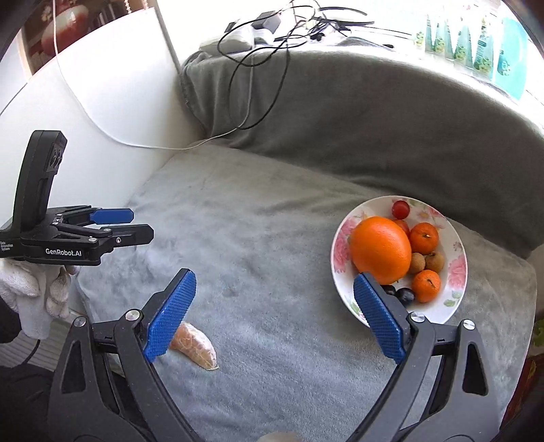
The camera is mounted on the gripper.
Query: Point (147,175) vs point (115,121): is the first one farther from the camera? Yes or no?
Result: Yes
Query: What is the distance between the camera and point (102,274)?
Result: 29.0 cm
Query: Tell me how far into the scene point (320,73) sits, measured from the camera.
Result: 23.9 cm
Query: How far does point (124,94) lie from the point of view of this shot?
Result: 30.7 cm
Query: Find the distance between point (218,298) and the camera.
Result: 24.3 cm
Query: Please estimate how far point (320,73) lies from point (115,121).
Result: 40.6 cm
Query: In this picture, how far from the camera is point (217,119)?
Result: 43.8 cm
